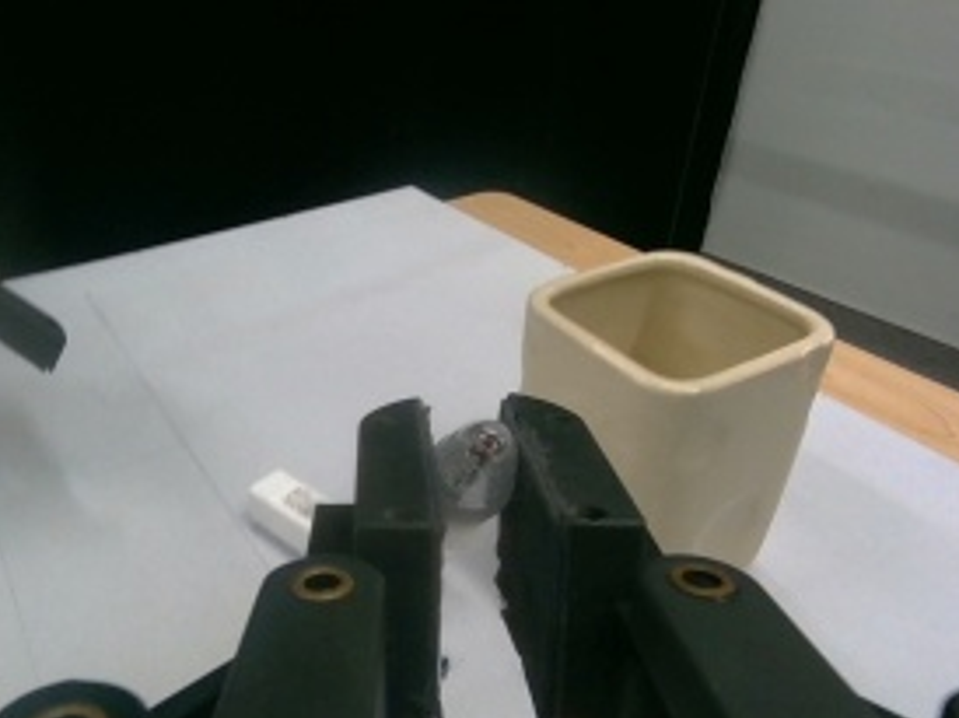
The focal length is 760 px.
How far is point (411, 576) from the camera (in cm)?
7.8
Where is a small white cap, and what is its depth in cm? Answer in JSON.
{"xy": [281, 502], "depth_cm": 31.2}
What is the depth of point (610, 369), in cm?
23.0
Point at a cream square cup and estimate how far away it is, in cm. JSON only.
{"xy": [680, 397], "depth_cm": 21.8}
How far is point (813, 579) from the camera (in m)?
0.298
